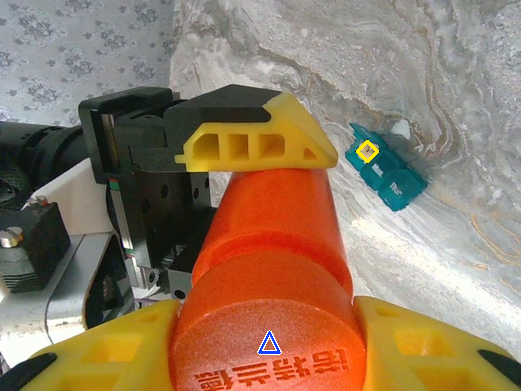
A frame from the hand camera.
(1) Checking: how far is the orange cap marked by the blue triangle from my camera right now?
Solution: 2.8 inches
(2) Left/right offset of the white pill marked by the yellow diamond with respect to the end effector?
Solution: right: 4.4 inches
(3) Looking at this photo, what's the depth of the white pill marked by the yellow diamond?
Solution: 13.2 inches
